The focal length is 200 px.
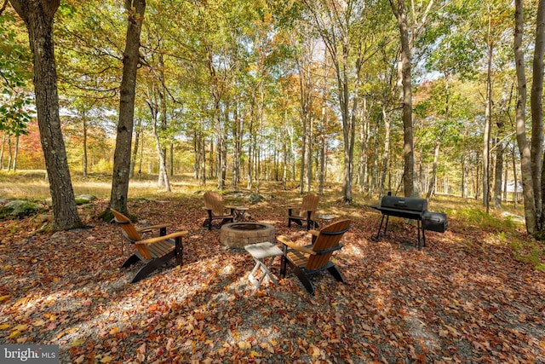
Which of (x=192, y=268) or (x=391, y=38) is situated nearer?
(x=192, y=268)

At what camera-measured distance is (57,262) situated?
13.8ft

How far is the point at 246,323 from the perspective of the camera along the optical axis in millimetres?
2885

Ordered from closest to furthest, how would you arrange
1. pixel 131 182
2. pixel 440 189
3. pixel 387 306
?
pixel 387 306
pixel 131 182
pixel 440 189

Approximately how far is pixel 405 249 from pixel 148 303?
6552mm

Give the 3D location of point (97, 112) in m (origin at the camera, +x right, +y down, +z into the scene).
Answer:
(-16.82, -6.63, 19.20)

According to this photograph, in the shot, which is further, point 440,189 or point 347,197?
point 440,189

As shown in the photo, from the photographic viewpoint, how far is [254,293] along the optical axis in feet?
11.4

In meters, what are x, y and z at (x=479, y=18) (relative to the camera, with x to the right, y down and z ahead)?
(10.88, -8.61, 10.52)

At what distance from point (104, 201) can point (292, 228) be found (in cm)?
826

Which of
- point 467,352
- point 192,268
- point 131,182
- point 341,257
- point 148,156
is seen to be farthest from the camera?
point 148,156

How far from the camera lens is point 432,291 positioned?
3871 mm

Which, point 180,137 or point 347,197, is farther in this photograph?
point 180,137

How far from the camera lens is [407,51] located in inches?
292

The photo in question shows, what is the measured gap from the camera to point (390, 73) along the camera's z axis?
1545cm

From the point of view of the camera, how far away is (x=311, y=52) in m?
16.4

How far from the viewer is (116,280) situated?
12.4 ft

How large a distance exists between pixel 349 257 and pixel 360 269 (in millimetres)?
571

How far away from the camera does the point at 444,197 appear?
24.4 metres

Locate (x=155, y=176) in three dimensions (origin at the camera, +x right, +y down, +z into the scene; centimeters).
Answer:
(-1640, -83, 2798)

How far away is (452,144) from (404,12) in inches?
541

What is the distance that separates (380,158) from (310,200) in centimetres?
2573

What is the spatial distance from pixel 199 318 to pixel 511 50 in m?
19.1
